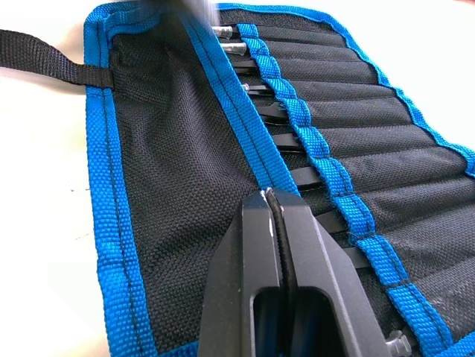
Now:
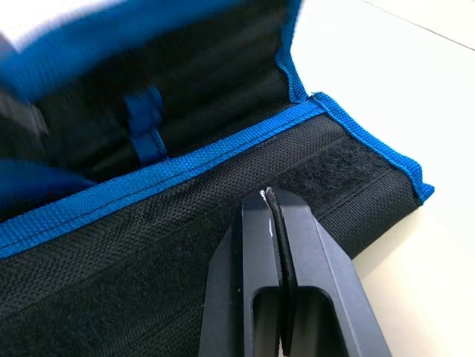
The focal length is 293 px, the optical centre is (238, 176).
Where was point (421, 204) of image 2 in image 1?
out of view
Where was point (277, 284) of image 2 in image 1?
on the gripper
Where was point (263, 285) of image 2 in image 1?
on the gripper
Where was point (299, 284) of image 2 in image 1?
on the gripper
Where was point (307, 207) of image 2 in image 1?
on the gripper
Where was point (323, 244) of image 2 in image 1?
on the gripper
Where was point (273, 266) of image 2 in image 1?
on the gripper
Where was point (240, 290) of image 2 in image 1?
on the gripper
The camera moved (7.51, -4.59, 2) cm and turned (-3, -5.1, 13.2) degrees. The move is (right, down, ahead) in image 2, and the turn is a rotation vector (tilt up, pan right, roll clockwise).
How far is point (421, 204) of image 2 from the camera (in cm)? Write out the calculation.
Match in image 1: out of view, so can't triangulate
Depth ~ 11.8 cm
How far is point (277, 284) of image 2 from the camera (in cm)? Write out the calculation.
Match in image 1: it moves with the camera, so can't triangulate
Depth ~ 5.4 cm
